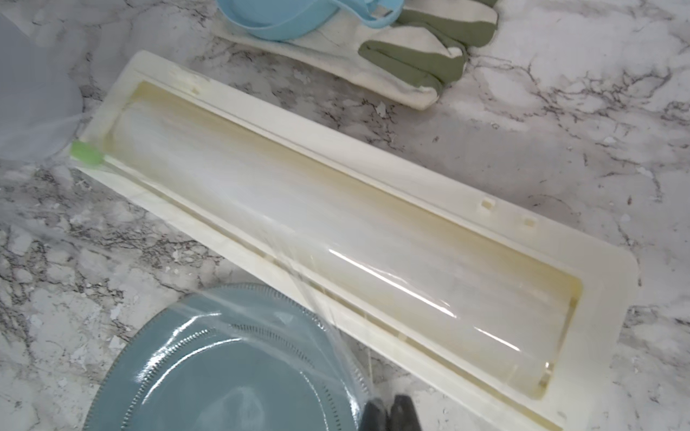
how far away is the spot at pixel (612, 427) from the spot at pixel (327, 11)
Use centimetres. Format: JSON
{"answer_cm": 34.8}
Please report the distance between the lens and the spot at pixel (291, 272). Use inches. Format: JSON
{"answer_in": 8.5}
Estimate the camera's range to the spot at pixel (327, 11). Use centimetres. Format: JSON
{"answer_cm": 31.7}
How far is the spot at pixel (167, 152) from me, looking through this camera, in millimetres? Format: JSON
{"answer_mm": 249}
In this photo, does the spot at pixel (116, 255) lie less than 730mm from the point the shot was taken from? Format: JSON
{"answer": true}
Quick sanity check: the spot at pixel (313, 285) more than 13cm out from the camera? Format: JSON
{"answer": true}
